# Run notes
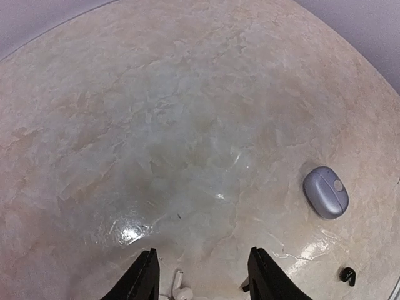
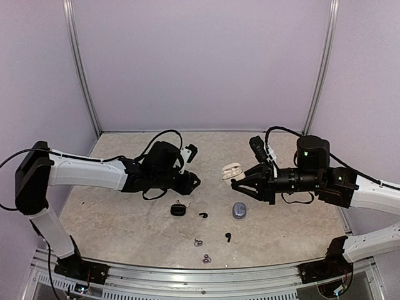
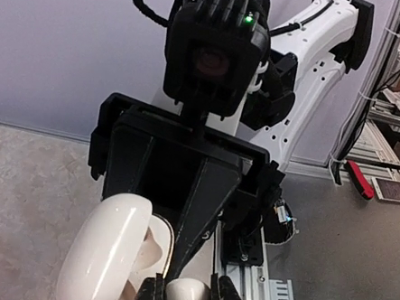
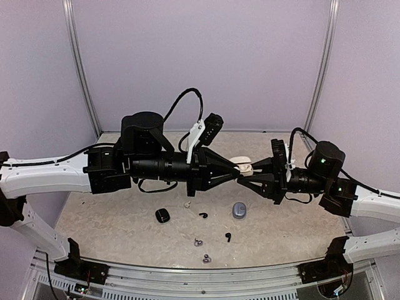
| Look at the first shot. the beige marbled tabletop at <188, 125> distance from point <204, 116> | 0.9 inches |
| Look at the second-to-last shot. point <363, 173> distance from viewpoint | 29.8 inches |
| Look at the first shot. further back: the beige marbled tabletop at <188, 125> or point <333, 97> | Point <333, 97> |
